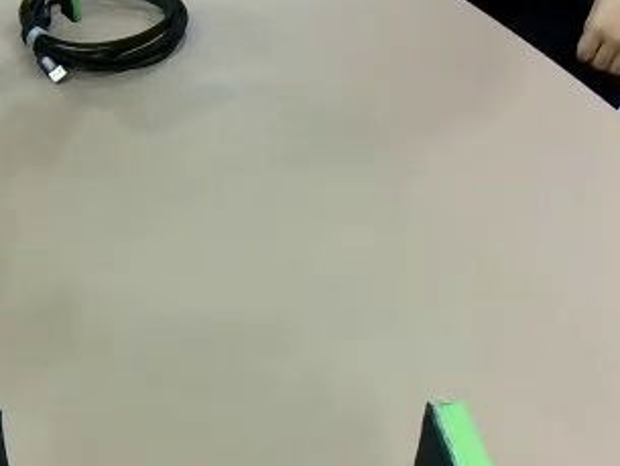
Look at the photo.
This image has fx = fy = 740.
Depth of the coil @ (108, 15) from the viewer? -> About 24 inches
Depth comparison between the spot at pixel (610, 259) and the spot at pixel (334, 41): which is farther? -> The spot at pixel (334, 41)
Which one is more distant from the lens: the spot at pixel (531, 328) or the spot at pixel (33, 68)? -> The spot at pixel (33, 68)
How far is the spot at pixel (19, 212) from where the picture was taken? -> About 17 inches
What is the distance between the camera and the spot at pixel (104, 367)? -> About 15 inches
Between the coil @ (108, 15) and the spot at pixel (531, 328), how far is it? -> About 17 inches
